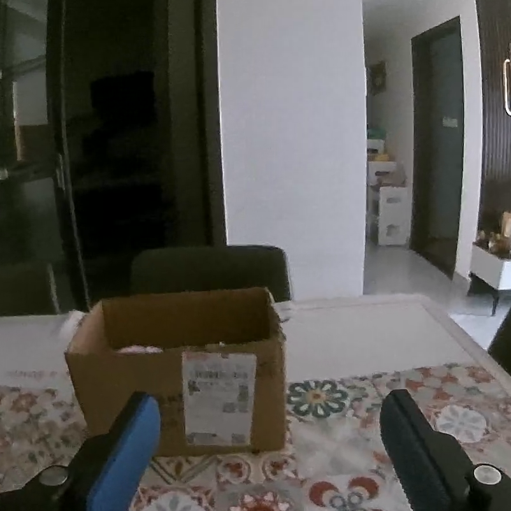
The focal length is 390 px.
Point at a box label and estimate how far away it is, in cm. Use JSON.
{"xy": [218, 383], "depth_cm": 39.6}
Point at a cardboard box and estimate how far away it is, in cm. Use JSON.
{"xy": [232, 325], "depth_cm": 53.0}
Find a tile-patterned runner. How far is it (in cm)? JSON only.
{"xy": [324, 492], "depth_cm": 38.0}
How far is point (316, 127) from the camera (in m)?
1.482
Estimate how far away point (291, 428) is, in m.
0.481
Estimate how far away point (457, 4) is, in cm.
208.1
